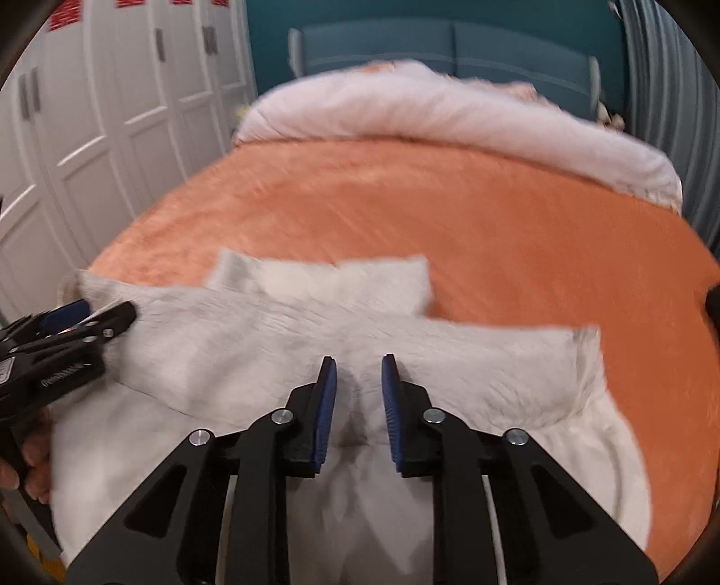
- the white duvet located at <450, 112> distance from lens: 60.6 centimetres
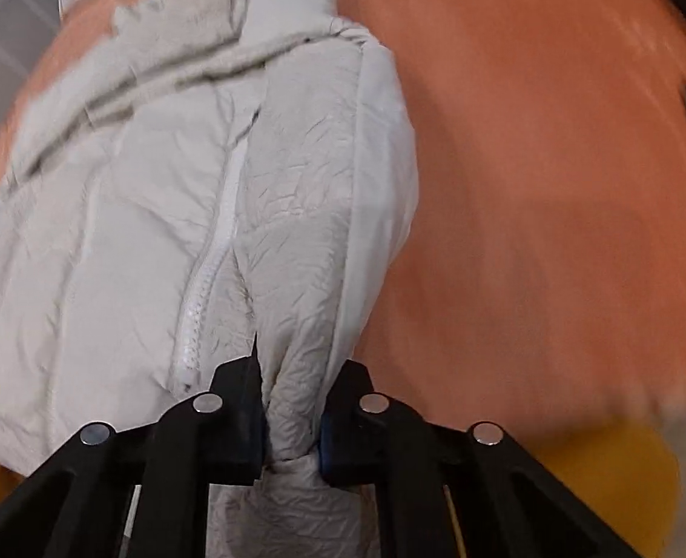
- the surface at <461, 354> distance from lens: 19.1 centimetres
